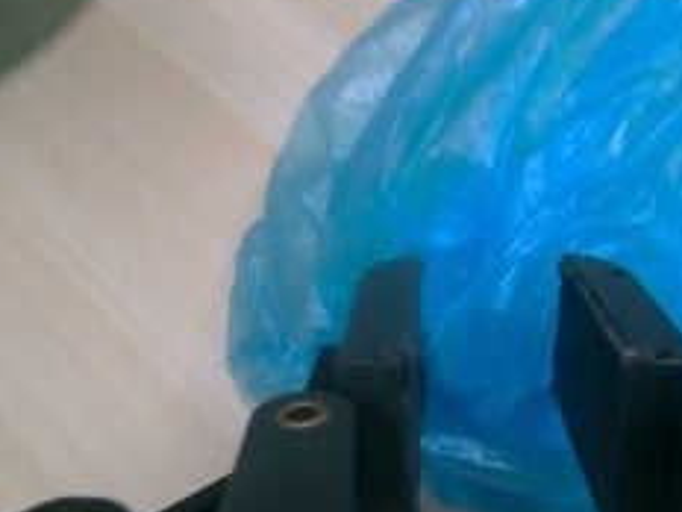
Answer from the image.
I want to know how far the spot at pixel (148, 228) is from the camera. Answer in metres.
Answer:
Maybe 0.158 m.
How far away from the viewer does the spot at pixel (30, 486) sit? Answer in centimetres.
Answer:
About 13.1 cm.
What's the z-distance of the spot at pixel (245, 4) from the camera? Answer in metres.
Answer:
Roughly 0.192 m.
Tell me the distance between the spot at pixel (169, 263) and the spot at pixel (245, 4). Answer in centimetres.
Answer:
Somewhere around 8.5 cm.
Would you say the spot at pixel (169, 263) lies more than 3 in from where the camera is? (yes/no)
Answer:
yes
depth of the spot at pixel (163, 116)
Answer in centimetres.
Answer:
It's about 17.3 cm away.
